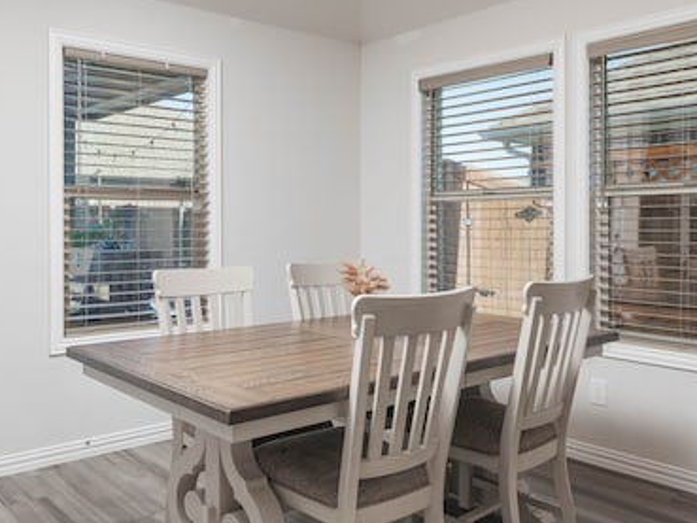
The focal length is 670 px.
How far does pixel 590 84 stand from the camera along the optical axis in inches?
145

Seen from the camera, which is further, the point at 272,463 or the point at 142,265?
the point at 142,265

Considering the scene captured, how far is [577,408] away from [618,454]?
283mm

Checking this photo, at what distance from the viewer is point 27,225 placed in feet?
10.6

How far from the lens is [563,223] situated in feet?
12.5

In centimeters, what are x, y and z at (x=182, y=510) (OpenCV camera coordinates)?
(-59, 87, 237)

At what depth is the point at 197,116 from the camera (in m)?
4.01

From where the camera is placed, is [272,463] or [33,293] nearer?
[272,463]

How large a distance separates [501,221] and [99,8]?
263 cm

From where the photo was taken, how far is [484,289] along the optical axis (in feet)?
14.1

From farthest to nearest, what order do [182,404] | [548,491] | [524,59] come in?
[524,59]
[548,491]
[182,404]

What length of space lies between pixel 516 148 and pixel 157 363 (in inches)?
105

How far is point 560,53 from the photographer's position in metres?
3.75

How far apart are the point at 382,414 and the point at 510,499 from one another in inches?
29.7

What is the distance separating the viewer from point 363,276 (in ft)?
9.22

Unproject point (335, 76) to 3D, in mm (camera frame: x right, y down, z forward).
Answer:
(-99, -1295, 4662)

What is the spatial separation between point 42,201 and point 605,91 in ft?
9.80

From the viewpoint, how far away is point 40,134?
128 inches

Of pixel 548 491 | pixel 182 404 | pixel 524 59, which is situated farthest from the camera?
pixel 524 59

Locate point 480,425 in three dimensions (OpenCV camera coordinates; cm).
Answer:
(48, 60, 263)

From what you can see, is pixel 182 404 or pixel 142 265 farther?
pixel 142 265

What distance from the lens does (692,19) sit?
3.29 meters

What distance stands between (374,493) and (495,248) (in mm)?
2492
